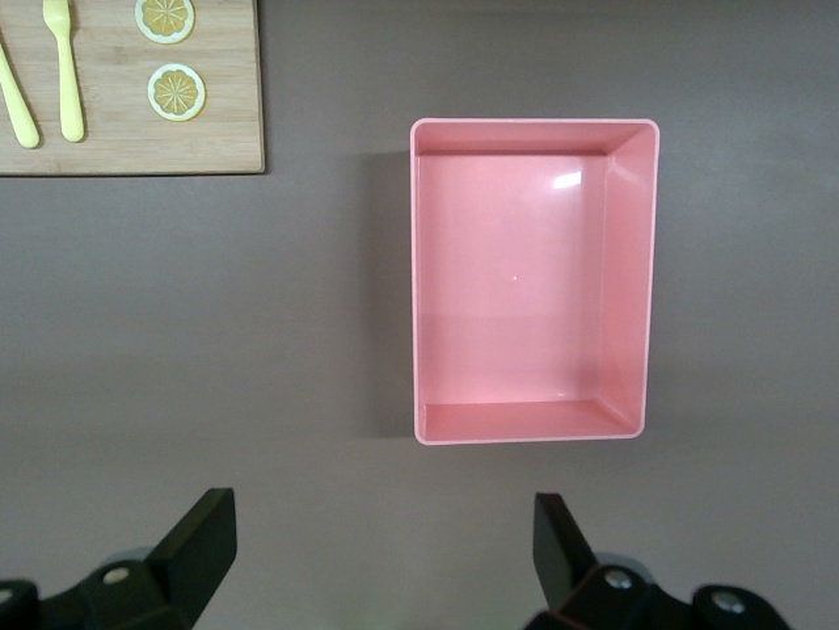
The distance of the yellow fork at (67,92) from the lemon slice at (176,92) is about 0.11 m.
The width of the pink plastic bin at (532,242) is 0.25 m.
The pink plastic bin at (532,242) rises 0.09 m from the table.
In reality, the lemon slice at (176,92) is 0.06 m wide.
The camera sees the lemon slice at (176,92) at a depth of 0.55 m.
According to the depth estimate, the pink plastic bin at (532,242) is 0.59 m from the camera.
